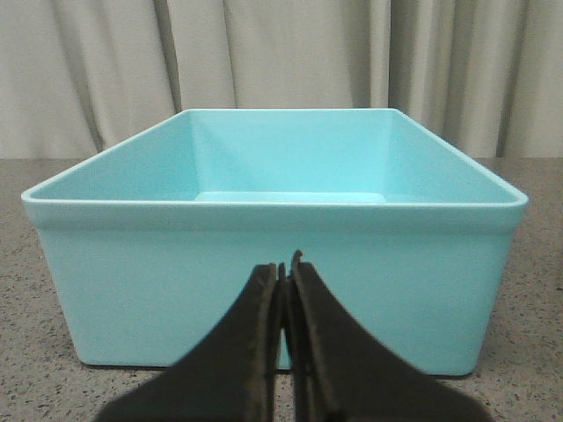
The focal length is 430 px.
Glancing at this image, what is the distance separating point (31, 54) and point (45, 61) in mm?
22

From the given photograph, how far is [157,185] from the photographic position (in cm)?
38.9

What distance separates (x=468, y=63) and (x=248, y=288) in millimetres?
671

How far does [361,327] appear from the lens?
8.2 cm

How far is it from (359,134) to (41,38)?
19.46 inches

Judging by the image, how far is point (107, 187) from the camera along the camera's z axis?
29.7 centimetres

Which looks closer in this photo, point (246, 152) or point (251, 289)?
point (251, 289)

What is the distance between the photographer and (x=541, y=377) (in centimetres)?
23.0

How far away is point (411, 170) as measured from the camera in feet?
1.228

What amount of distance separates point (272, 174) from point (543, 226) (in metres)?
0.285

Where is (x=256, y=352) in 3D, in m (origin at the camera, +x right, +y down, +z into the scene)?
(-0.004, 0.027, 0.071)

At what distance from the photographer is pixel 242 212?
196 millimetres

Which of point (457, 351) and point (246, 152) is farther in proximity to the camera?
point (246, 152)

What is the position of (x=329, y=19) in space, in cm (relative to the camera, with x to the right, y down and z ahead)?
(6.8, -24.6, 62.0)

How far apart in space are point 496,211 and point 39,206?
0.677ft

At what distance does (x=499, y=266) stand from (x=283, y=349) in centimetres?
11.6

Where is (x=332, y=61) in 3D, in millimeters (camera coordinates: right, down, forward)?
(74, -193, 640)

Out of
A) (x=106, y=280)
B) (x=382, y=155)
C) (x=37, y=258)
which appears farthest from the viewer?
(x=382, y=155)

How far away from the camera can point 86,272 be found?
21.7 cm

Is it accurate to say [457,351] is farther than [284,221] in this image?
Yes

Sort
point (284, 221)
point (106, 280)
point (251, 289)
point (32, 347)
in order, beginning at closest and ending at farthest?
point (251, 289) → point (284, 221) → point (106, 280) → point (32, 347)

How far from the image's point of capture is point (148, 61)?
63.8 cm

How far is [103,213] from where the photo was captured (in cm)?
20.2
